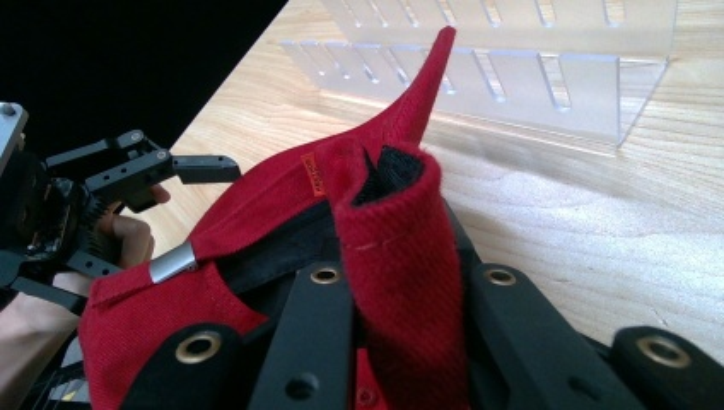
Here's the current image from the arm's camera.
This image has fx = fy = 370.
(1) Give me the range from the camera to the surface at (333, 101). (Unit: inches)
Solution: about 15.0 inches
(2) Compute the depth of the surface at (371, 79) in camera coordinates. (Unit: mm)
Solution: about 316 millimetres
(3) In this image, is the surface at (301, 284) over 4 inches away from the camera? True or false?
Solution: false
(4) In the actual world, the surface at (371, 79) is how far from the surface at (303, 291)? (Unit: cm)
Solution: about 27.3 centimetres
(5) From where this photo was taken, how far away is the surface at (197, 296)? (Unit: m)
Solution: about 0.123 metres
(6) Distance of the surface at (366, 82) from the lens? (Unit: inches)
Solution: about 12.9 inches
